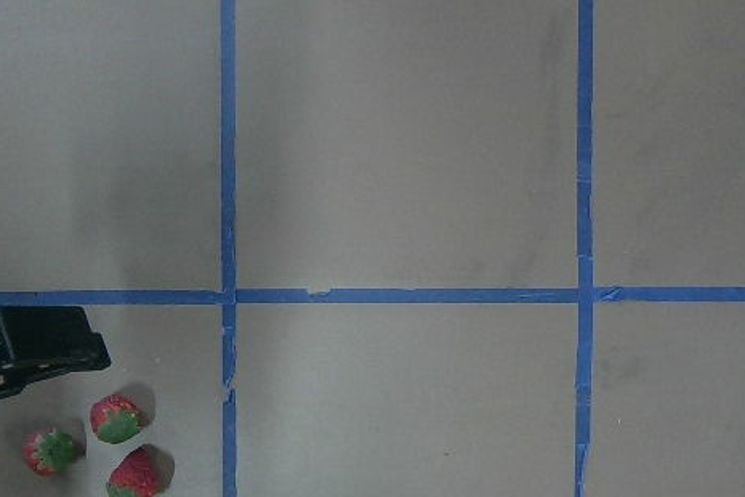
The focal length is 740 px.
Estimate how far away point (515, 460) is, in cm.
51.0
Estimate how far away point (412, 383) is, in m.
0.511
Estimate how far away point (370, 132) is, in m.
0.504
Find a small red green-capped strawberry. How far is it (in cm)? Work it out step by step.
Location: (50, 449)
Edges: (31, 433), (65, 467)
Size in the image = √((65 - 31)² + (467 - 433)²) = 48 px
Actual size ≈ 3.2 cm
Distance = focal length × actual size / size in the image = 740 × 3.2 / 48 = 49.3 cm
